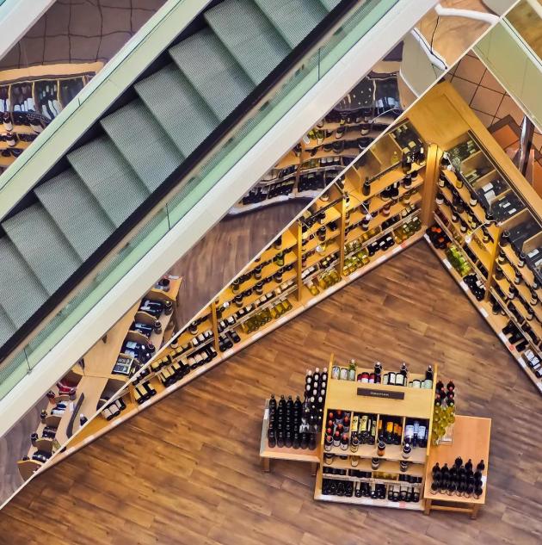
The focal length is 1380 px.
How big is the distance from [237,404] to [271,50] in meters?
4.66

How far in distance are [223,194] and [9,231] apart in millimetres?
2052

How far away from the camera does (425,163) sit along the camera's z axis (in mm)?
14969

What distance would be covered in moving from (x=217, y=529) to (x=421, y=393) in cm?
268

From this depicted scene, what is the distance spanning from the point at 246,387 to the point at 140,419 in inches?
47.9

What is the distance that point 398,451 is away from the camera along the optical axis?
1390cm

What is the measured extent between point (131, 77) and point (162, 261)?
1.64m

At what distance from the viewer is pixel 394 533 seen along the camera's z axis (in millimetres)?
14422

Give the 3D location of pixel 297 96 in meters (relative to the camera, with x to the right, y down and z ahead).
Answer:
(0.22, -1.48, 11.57)

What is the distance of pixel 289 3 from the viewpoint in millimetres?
11977

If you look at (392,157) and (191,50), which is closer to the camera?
(191,50)

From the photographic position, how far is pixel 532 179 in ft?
50.0

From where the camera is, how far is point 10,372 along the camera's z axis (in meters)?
12.0

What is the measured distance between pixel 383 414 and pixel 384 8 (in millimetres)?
4274

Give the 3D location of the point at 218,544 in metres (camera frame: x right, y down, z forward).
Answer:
(-0.55, 2.85, 14.41)

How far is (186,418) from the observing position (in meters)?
15.1

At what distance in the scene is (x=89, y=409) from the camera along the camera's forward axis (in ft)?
43.5

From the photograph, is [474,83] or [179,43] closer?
[179,43]

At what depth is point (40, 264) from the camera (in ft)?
40.0

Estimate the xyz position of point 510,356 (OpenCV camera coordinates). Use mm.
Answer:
(2671, 930, 15336)
